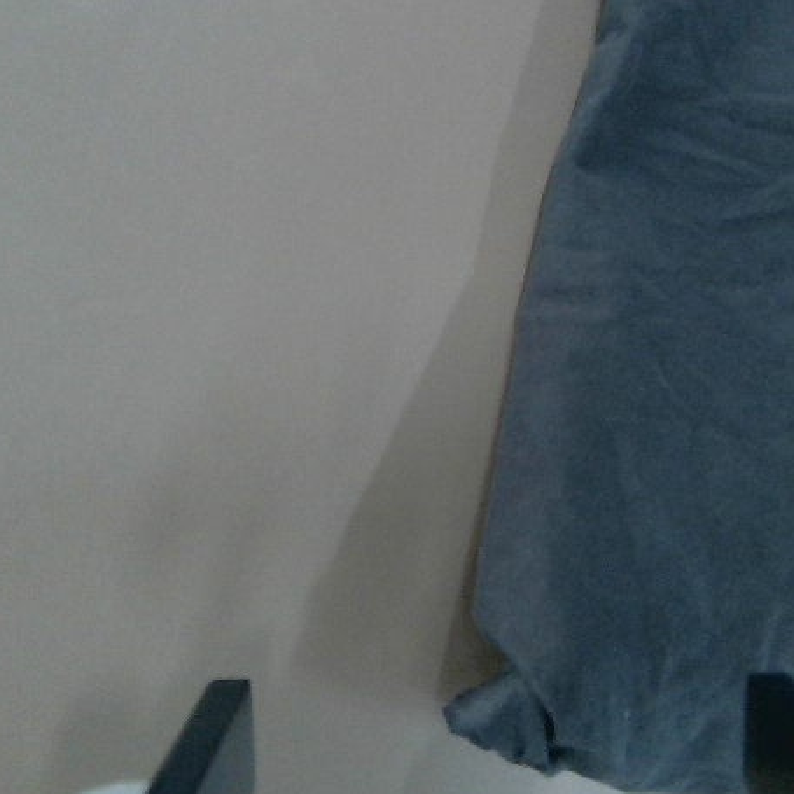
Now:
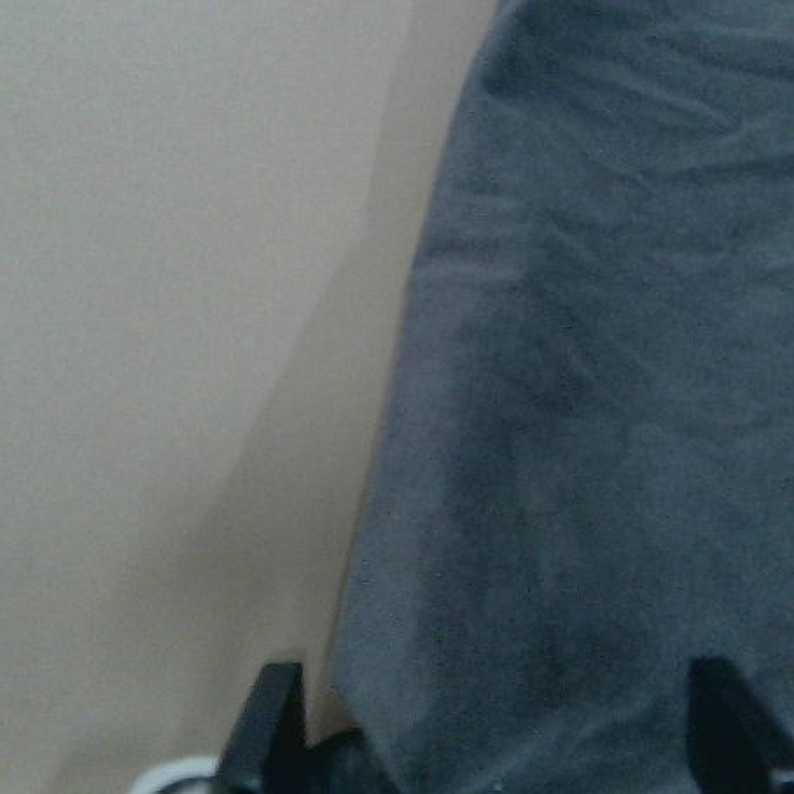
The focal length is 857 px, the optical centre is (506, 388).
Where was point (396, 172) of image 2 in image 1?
[482, 303]
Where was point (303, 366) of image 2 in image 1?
[422, 468]
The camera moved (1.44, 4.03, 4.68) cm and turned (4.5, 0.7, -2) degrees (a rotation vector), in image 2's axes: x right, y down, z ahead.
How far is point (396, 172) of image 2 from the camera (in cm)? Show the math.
Same point in image 1: (482, 303)
Lens distortion: small
With the camera's turn undone = (482, 303) rotated by (-4.5, -0.7, 2) degrees = (473, 370)
Disparity in y = 370 - 172 = 198 px
Pixels from centre = 370 - 388 = -18 px
Depth = (focal length * move down - pixels from centre * move ahead) / disparity = (857 * 4.03 - (-18) * 4.68) / 198 = (3453.71 - (-84.24)) / 198 = 3537.95 / 198 = 17.9 cm
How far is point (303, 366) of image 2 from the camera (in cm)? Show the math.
Same point in image 1: (422, 468)
Lens distortion: small
With the camera's turn undone = (422, 468) rotated by (-4.5, -0.7, 2) degrees = (407, 533)
Disparity in y = 533 - 366 = 167 px
Pixels from centre = 533 - 388 = 145 px
Depth = (focal length * move down - pixels from centre * move ahead) / disparity = (857 * 4.03 - 145 * 4.68) / 167 = (3453.71 - 678.6) / 167 = 2775.11 / 167 = 16.6 cm
